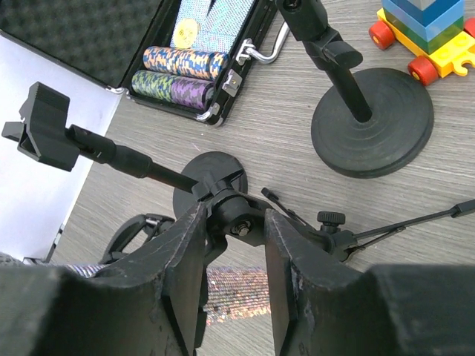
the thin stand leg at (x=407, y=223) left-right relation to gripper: right
